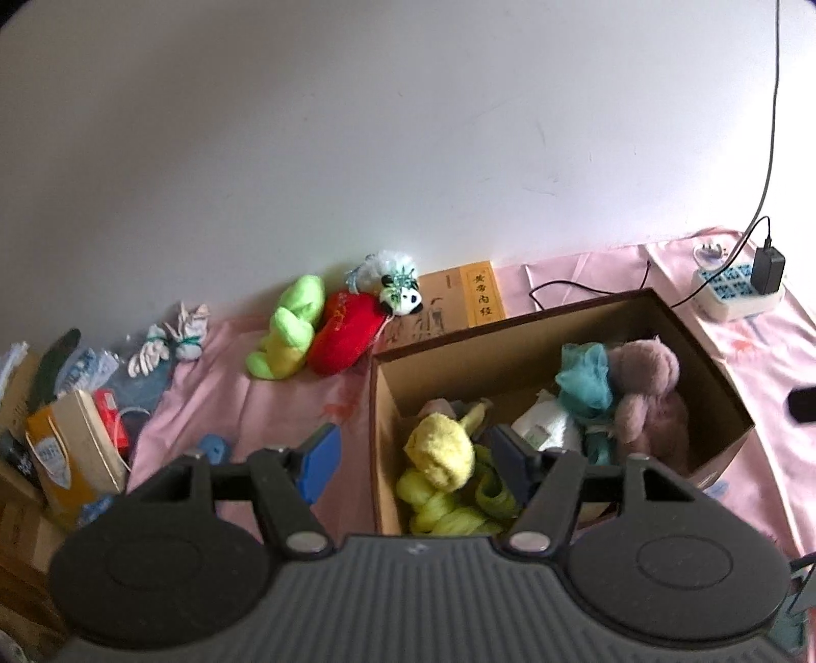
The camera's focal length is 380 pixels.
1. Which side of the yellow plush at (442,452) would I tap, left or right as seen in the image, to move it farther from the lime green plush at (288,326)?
left
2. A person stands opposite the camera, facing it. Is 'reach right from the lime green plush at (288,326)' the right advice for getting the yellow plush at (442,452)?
no
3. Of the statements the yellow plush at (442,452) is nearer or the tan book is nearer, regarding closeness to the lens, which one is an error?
the tan book is nearer
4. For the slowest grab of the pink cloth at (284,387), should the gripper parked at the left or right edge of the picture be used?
right
